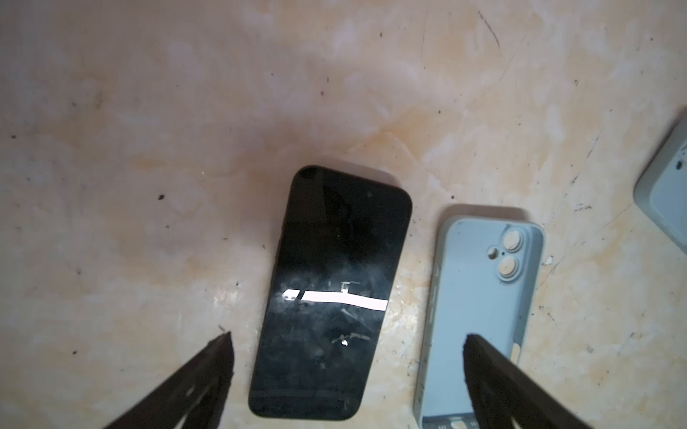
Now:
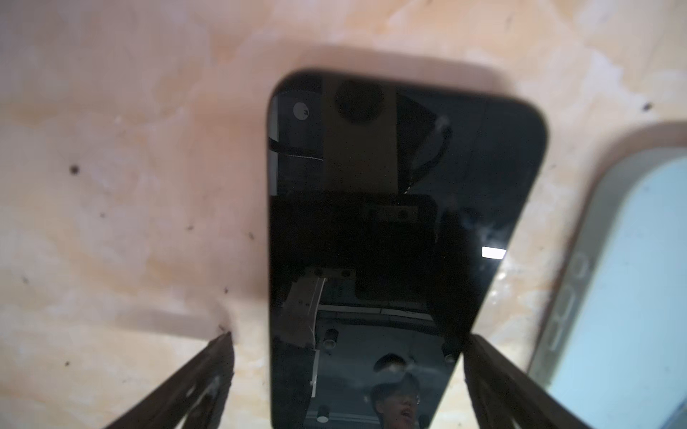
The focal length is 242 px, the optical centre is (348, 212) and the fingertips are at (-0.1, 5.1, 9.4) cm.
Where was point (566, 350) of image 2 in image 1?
[434, 322]
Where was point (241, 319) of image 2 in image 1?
[242, 306]
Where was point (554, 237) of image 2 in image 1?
[425, 256]
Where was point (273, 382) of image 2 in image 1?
[256, 364]
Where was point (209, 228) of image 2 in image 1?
[237, 240]
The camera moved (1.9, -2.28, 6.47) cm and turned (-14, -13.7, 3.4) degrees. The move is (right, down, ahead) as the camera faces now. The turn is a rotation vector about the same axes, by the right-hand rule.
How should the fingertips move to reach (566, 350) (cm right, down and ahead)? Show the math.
In image 1: (434, 322)
Lens distortion: small
Without the rotation = (434, 322) rotated by (14, 13.7, -3.4) degrees = (502, 258)
Parallax in y = 258 - 350 = -92 px
Pixels from centre = 258 - 212 = 46 px
Depth = (focal length * move down - pixels from centre * move ahead) / parallax = (242 * (-2.28) - 46 * 6.47) / (-92) = (-551.76 - 297.62) / (-92) = -849.38 / (-92) = 9.2 cm
Right of the camera: about 8.3 cm
Down from the camera: about 5.0 cm
Offset = (right, down, depth) - fingertips = (8.3, 5.0, 9.2) - (-0.1, 5.1, 9.4) = (8.4, -0.1, -0.2) cm
Would closing now pinch that exact spot? no
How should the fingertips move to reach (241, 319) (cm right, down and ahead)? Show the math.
In image 1: (242, 306)
Lens distortion: small
Without the rotation = (242, 306) rotated by (14, 13.7, -3.4) degrees = (313, 242)
Parallax in y = 242 - 319 = -77 px
Pixels from centre = 242 - 212 = 30 px
Depth = (focal length * move down - pixels from centre * move ahead) / parallax = (242 * (-2.28) - 30 * 6.47) / (-77) = (-551.76 - 194.1) / (-77) = -745.86 / (-77) = 9.7 cm
Right of the camera: about -4.3 cm
Down from the camera: about 4.0 cm
Offset = (right, down, depth) - fingertips = (-4.3, 4.0, 9.7) - (-0.1, 5.1, 9.4) = (-4.2, -1.1, 0.3) cm
Would closing now pinch that exact spot? maybe
